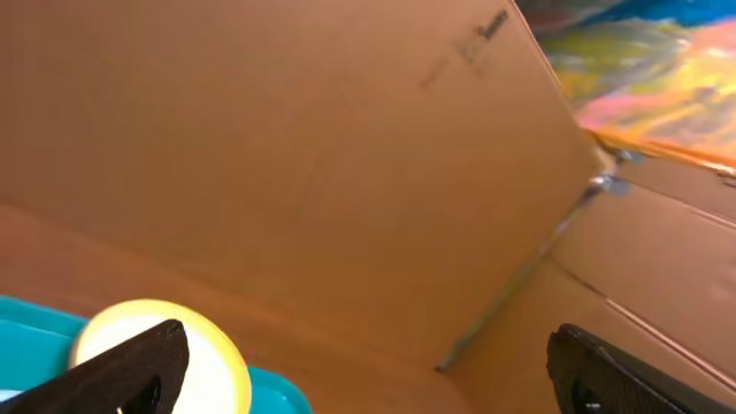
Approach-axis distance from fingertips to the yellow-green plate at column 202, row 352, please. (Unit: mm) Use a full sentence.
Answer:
The forward offset of the yellow-green plate at column 202, row 352 from the gripper's fingertips along the approach axis is 257 mm.
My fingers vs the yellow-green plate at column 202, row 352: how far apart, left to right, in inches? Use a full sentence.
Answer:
Lining my fingers up with the yellow-green plate at column 202, row 352 takes a sideways move of 8.0 in left.
